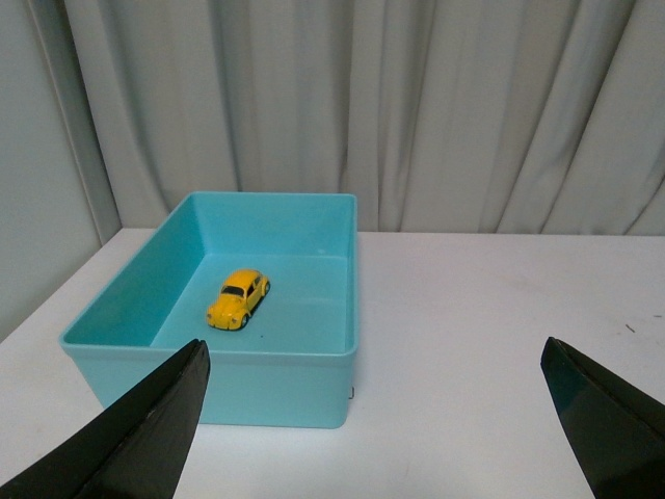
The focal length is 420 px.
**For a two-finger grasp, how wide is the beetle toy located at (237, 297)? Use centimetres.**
It's about 4.3cm across.

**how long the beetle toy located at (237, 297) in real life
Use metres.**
Approximately 0.082m.

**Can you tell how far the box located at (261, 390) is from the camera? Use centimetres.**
About 34.5cm from the camera.

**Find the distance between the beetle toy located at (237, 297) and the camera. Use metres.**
Close to 0.472m.

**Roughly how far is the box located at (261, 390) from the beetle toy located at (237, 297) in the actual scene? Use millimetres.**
Approximately 150mm.

